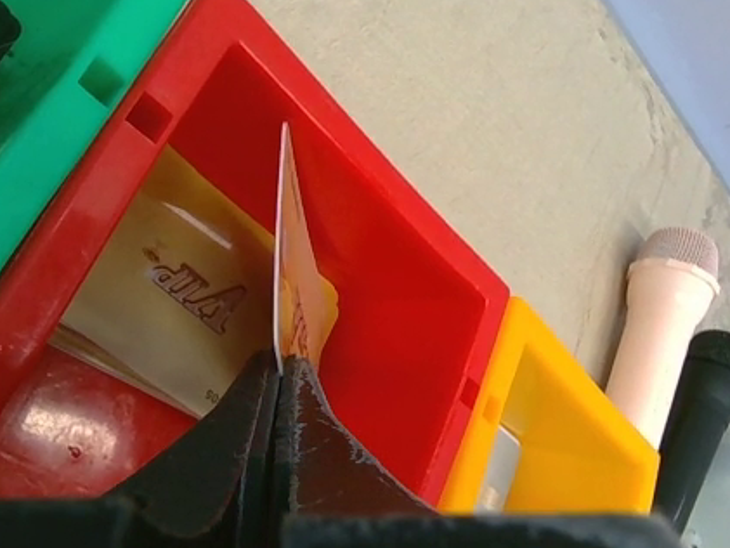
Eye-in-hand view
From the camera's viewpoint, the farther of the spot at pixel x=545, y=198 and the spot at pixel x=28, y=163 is the spot at pixel x=545, y=198.
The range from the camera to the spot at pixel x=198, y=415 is 0.18m.
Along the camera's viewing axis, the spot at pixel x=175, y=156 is 0.18m out.
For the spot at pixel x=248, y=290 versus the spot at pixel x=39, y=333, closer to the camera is the spot at pixel x=39, y=333.
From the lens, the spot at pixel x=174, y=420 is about 0.19m away.
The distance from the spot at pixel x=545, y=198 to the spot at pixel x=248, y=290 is 0.22m.
